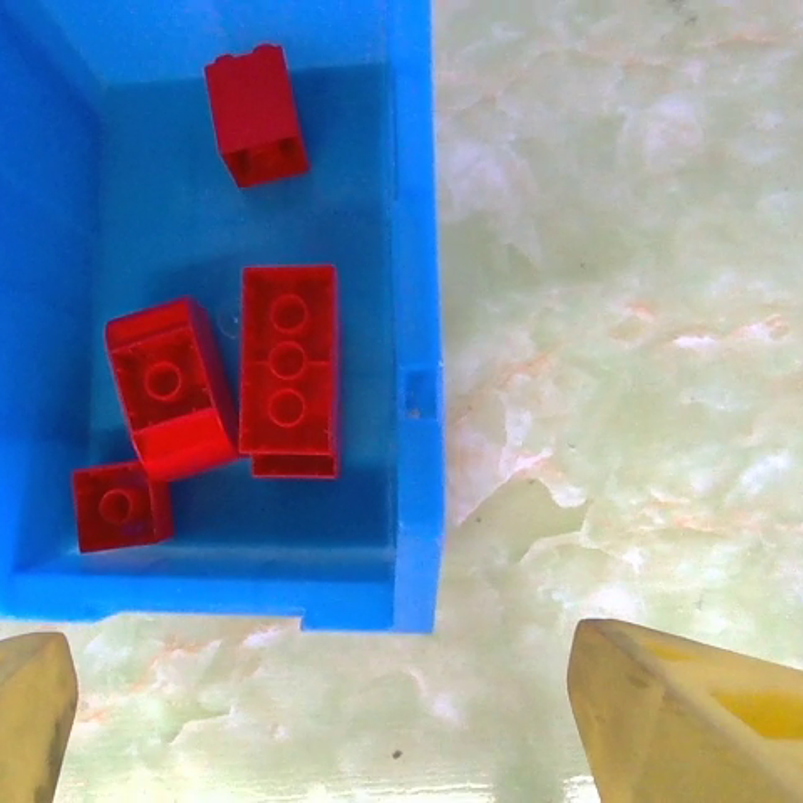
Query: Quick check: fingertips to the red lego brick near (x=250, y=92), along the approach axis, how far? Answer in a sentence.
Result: The remaining forward travel before the fingers are even with the red lego brick near (x=250, y=92) is 0.206m.
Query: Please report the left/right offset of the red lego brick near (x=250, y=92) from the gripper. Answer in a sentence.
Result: To be in line with the red lego brick near (x=250, y=92), the fingertips should slide 0.025m to the left.
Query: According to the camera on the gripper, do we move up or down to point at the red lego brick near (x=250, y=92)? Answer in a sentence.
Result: In the gripper's camera frame, the direction toward the red lego brick near (x=250, y=92) is up.
